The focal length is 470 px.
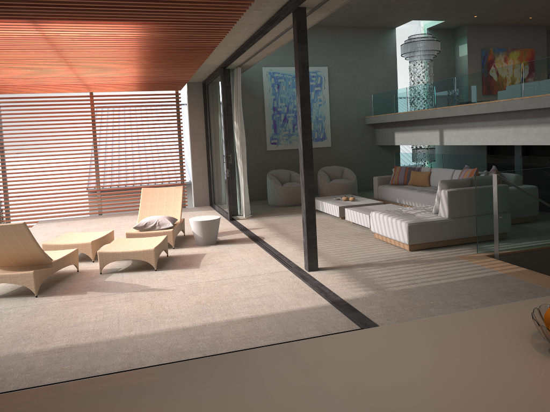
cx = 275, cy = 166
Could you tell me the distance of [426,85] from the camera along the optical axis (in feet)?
33.4

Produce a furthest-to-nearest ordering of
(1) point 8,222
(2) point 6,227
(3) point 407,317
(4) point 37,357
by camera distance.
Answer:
(1) point 8,222
(2) point 6,227
(3) point 407,317
(4) point 37,357

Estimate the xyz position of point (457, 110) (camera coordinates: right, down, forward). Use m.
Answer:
(3.44, -1.06, 8.95)

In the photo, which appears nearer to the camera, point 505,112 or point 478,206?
point 478,206

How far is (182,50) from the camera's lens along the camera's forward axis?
638 cm

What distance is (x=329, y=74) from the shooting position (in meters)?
12.2

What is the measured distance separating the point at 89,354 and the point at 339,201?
621 cm

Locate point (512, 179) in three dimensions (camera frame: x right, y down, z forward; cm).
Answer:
(294, 16, 588)

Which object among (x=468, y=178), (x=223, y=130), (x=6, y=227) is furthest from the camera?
(x=223, y=130)

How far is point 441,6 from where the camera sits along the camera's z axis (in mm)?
10675

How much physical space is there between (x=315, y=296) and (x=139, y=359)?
1790 millimetres

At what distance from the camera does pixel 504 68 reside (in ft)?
26.3

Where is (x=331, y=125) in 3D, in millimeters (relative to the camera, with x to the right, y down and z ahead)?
(1451, -1046, 12268)

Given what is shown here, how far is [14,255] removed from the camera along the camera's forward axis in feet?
16.9

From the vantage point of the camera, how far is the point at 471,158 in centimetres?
985

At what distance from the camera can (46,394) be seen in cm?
122

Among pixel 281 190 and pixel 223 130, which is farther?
pixel 281 190

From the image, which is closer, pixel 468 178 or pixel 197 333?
pixel 197 333

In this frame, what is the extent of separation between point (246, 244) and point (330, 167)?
4883 millimetres

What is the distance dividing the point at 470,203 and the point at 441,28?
8330mm

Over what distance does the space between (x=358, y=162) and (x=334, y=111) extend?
1.51 m

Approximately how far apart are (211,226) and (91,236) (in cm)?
171

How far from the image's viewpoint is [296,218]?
8.92 m
